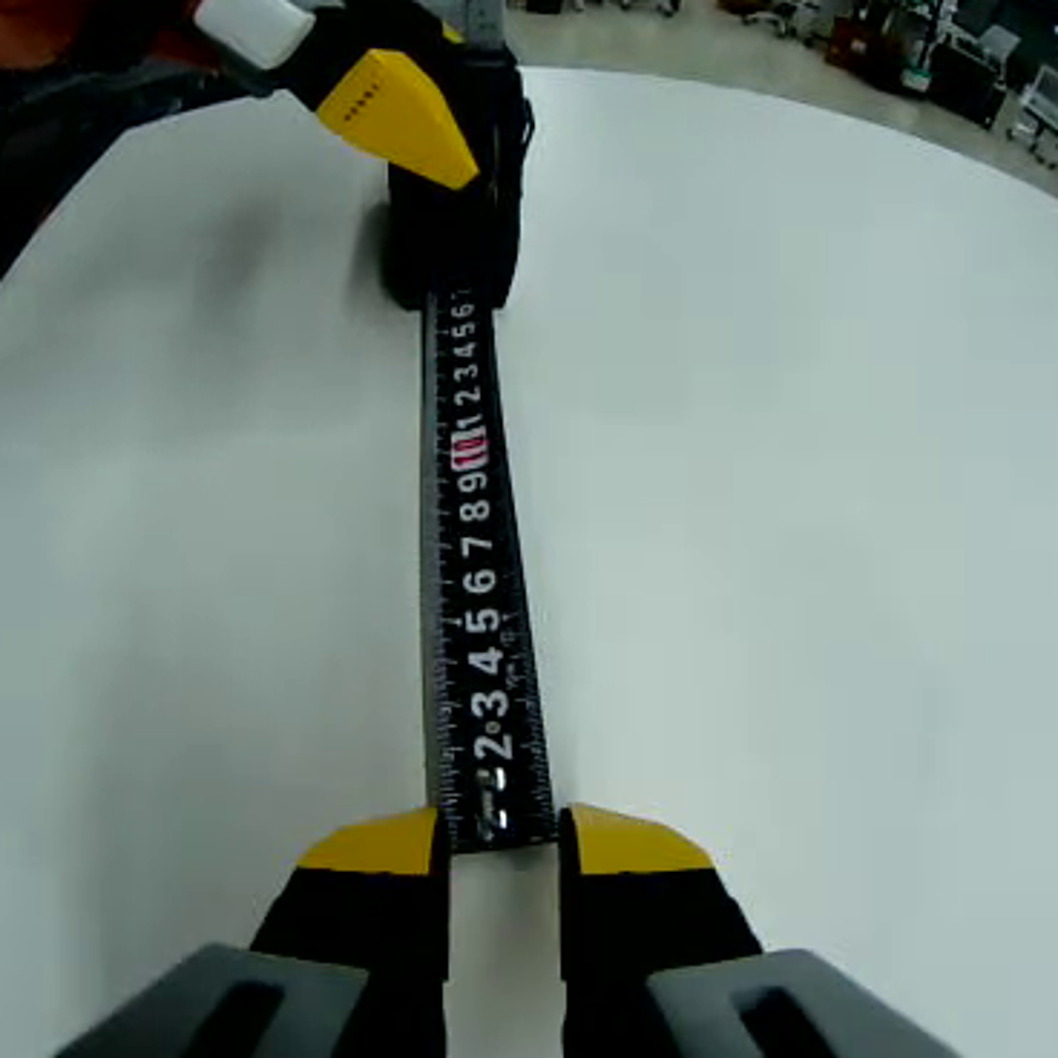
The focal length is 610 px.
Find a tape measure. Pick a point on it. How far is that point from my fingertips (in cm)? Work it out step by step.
Where the fingertips would meet: at (533, 801), depth: about 12.5 cm
Tape measure: at (493, 792), depth: about 11.5 cm
Forward = object depth - fingertip depth = 11.5 - 12.5 = -1.0 cm
Right of the fingertips: about -0.8 cm
Down from the fingertips: about -0.7 cm
Total distance = sqrt(forward^2 + right^2 + down^2) = sqrt((-1.0)^2 + (-0.8)^2 + (-0.7)^2) = 1.5 cm
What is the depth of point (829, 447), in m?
0.19
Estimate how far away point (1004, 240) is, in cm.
30.2
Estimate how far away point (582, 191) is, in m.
0.26
